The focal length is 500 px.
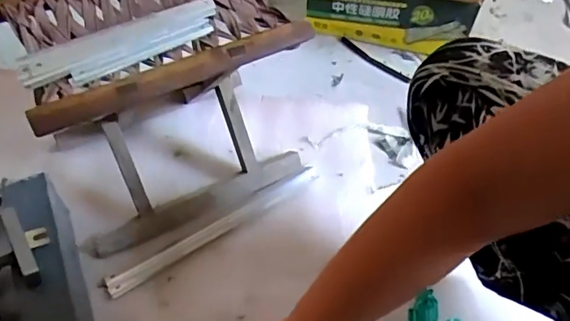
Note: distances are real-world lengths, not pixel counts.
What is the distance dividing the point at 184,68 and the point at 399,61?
0.55 meters

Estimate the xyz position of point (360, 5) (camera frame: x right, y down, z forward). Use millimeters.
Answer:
(142, -290, 934)

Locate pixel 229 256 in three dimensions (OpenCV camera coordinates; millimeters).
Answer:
(-74, 130, 671)

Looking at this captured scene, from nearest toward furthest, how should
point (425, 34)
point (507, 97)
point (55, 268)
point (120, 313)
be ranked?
point (507, 97)
point (55, 268)
point (120, 313)
point (425, 34)

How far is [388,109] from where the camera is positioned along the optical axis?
2.881ft

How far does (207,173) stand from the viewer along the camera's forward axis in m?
0.79

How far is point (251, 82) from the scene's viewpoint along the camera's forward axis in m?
0.87

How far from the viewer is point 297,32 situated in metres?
0.58

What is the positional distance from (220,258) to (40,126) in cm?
29.2

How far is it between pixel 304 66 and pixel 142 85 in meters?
0.46

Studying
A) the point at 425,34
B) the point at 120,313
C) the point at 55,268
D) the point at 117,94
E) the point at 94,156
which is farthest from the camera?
the point at 425,34

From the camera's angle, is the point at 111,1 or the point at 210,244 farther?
the point at 210,244

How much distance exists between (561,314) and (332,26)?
2.156 feet

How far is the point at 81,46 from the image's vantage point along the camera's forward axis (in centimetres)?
55.3

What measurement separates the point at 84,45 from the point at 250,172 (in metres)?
0.30

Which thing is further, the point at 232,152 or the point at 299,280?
the point at 232,152

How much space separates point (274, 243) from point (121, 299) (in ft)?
0.69

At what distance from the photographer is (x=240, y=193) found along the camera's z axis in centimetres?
73.7

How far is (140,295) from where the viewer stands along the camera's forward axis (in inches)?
25.25

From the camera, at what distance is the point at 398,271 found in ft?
1.20

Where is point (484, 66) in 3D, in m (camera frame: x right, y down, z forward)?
(0.177, -0.084, 0.443)

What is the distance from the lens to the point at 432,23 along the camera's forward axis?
3.023ft

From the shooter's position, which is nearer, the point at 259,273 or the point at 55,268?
the point at 55,268
